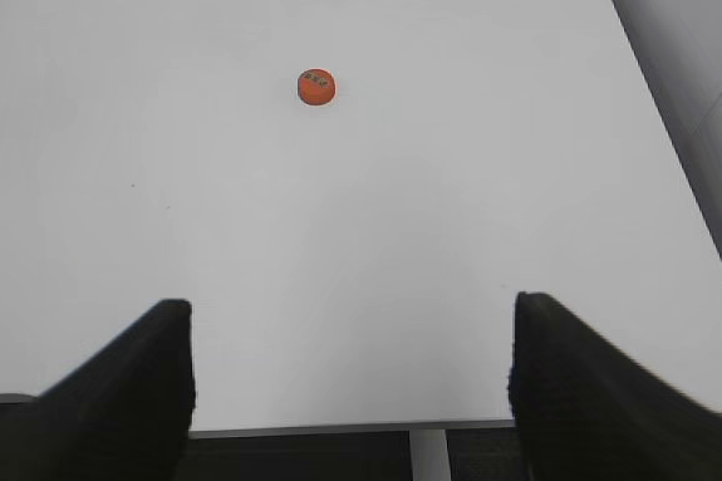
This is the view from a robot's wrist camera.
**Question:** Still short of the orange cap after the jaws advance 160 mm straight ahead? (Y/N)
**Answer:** Y.

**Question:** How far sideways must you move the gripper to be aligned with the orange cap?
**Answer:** Seen from the wrist camera, the orange cap is offset from the fingertips by 24 mm left.

